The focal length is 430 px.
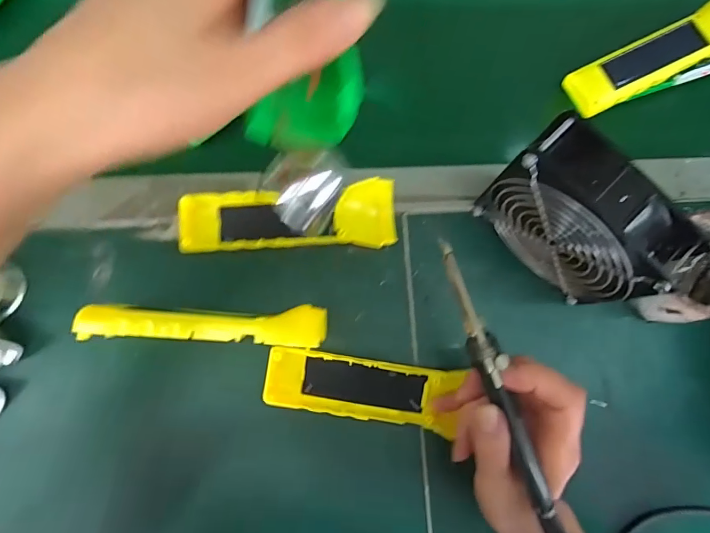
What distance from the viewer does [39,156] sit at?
0.448 ft

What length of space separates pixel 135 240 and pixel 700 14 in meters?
0.504

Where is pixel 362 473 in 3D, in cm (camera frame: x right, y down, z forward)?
(0.7, 16.2, 33.5)

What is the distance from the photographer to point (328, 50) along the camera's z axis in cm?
16.6

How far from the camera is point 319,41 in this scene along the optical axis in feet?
0.536

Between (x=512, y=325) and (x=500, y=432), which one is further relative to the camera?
(x=512, y=325)

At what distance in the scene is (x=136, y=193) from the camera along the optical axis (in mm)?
349

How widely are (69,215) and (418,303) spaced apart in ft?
0.911

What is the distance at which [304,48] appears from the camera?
0.533 ft

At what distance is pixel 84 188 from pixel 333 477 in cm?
29.3

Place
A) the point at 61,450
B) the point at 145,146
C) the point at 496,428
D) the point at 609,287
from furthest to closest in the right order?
the point at 61,450
the point at 609,287
the point at 496,428
the point at 145,146

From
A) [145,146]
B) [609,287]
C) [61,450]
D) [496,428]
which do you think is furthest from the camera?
[61,450]

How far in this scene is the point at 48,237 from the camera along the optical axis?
0.335 meters

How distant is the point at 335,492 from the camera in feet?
1.094

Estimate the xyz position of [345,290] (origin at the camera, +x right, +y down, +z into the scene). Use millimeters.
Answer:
(-7, 20, 347)

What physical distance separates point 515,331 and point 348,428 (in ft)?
0.521

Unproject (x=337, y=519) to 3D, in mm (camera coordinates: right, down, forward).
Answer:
(-12, 193, 327)

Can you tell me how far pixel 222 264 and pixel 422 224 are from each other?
0.166 meters

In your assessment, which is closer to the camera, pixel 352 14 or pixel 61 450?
pixel 352 14

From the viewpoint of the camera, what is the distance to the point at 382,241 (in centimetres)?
32.7

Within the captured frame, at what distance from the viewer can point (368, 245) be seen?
32.9cm

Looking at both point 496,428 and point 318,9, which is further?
point 496,428

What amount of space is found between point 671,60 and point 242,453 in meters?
0.475
